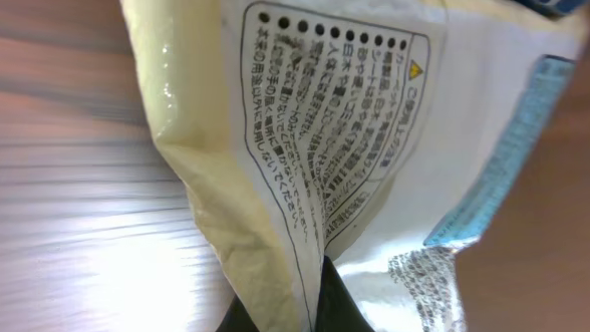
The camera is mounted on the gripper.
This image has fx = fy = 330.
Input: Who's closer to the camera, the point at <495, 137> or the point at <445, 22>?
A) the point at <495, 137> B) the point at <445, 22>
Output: B) the point at <445, 22>
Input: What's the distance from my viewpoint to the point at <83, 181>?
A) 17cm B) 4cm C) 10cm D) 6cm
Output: C) 10cm
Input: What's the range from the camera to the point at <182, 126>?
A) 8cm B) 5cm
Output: A) 8cm
